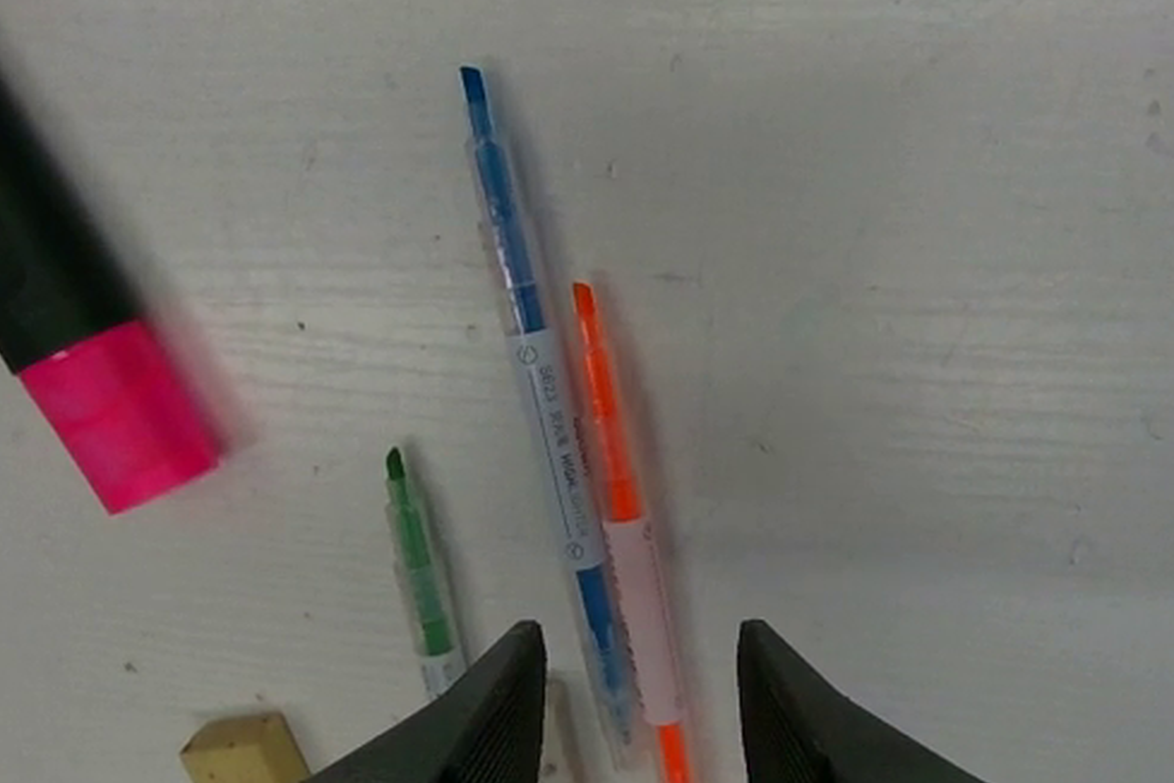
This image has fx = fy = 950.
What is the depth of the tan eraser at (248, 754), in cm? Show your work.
Physical size ≈ 2.5 cm
Edge pixels: (190, 782), (290, 735)
Size in pixels = √((290 − 190)² + (782 − 735)²) = 110 px
Distance = focal length × physical size / size in pixels = 950 × 2.5 / 110 = 21.6 cm
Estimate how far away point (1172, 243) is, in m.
0.159
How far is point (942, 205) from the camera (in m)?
0.161
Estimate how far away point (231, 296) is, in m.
0.182
